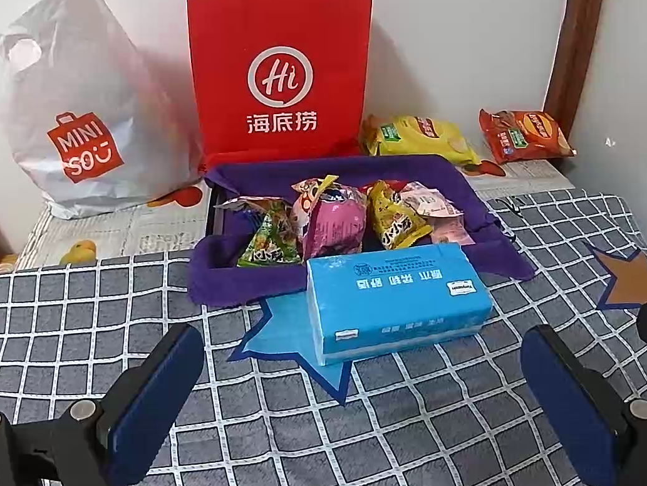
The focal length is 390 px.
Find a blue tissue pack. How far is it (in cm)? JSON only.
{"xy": [374, 303], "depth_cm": 31.6}
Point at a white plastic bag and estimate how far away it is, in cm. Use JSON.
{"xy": [88, 122], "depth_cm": 37.3}
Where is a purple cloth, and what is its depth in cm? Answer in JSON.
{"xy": [217, 284], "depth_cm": 35.2}
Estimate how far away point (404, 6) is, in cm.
57.4
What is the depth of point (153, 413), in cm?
7.3
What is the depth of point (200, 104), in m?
0.46
